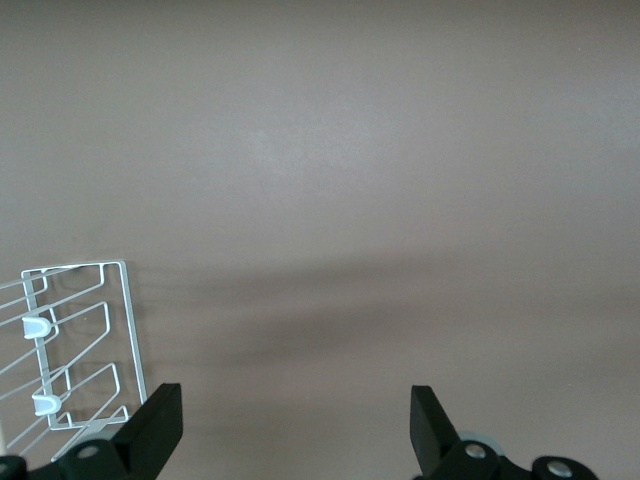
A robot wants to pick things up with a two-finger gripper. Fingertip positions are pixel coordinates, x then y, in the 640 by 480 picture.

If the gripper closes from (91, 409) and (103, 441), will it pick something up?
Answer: Yes

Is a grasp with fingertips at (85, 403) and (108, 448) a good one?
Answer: Yes

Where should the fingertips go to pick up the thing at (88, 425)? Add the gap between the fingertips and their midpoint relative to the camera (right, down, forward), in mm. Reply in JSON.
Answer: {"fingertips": [[91, 410], [102, 440]], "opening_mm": 48, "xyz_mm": [-319, 256, 542]}

